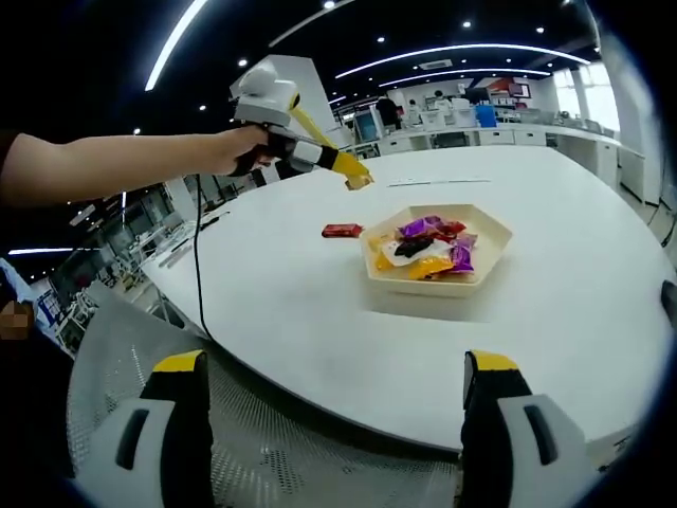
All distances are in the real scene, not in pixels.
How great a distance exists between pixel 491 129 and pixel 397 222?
87.25 inches

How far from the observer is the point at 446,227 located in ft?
0.935

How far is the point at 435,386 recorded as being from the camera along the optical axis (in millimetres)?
144

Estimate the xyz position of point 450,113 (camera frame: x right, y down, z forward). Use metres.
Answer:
(1.227, -1.532, 1.788)

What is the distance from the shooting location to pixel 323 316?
0.260 metres

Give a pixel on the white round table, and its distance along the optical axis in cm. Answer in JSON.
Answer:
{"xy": [287, 308], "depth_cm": 29.5}

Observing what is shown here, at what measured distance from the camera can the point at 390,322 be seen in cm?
22.0

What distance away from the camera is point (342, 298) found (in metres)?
0.276

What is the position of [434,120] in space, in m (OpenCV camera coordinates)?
(1.035, -1.433, 1.846)

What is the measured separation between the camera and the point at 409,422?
12.6 cm

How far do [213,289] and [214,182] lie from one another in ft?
19.374

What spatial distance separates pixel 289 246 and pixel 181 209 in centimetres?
583.5

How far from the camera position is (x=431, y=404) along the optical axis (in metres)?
0.132

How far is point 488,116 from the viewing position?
1.558 meters

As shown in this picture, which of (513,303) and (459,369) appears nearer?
(459,369)

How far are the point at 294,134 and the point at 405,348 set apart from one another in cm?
25.5

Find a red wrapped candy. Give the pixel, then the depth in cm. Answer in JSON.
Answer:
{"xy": [342, 229], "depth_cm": 42.1}

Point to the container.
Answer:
(440, 282)

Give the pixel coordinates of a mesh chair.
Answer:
[275, 449]

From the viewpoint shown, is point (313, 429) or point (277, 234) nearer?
point (313, 429)

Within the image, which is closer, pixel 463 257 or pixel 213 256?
pixel 463 257
